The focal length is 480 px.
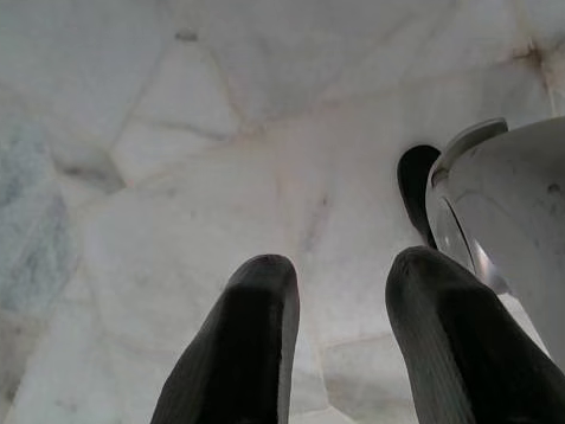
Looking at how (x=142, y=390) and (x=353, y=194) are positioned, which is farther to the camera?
(x=142, y=390)

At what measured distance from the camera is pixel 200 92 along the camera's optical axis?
0.685m

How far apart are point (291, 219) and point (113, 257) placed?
11.10 inches

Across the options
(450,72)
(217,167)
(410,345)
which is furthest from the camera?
(217,167)

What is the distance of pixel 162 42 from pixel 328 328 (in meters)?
0.464

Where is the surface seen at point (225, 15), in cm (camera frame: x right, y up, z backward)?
(-7.7, 26.7, -67.1)

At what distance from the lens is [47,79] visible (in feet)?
2.423

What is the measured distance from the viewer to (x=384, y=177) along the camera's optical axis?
0.639 meters

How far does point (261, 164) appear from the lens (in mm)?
674

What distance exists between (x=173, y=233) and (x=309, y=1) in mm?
372

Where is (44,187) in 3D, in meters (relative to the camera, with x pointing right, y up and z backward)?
(-0.362, 0.036, -0.752)

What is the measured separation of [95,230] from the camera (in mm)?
738

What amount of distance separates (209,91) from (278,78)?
3.95 inches

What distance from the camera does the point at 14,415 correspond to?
2.601 ft

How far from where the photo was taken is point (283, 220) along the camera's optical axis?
672mm

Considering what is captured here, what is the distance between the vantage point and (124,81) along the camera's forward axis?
709 millimetres

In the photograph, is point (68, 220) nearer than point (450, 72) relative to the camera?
No

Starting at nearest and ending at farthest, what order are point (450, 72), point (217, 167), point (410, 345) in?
1. point (410, 345)
2. point (450, 72)
3. point (217, 167)

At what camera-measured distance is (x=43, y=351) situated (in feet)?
2.533

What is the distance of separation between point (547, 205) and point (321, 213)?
52.1cm

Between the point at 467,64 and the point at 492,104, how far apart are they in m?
0.061

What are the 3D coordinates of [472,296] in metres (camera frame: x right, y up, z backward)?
(0.029, -0.013, -0.073)

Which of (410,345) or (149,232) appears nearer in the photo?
(410,345)
